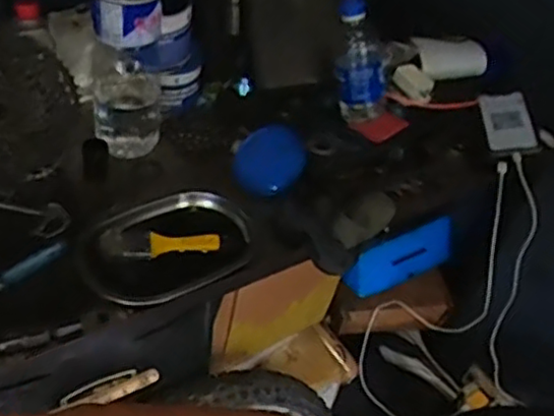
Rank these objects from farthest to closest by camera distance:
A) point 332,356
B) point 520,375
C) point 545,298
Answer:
point 332,356, point 520,375, point 545,298

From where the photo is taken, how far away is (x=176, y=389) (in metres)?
0.89

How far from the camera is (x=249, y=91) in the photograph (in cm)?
106.4

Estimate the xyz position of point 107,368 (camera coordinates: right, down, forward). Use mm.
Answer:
(-203, 192, 808)

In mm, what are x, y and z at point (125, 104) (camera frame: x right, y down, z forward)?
(-211, -144, 958)

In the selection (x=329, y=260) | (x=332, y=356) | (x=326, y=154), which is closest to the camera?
(x=329, y=260)

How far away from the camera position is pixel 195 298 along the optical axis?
0.82 meters

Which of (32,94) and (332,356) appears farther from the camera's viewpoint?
(332,356)

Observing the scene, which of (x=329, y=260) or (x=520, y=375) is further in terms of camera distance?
(x=520, y=375)

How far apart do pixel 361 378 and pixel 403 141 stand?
1.756ft

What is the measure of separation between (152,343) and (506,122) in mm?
643

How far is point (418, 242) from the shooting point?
1333 mm

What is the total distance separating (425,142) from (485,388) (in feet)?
2.05

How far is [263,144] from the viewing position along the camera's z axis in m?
0.96

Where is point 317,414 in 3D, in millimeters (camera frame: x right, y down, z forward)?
(65, 328, 1090)

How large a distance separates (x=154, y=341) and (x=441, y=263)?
69.5cm

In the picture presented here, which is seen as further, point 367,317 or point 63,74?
point 367,317

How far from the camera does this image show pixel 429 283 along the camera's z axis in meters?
1.33

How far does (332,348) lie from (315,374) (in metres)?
0.11

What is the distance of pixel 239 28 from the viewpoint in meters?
1.06

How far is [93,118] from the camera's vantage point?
3.118 feet

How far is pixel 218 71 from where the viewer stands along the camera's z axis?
1081 millimetres

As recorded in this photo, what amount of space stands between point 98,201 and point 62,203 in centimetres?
5.5
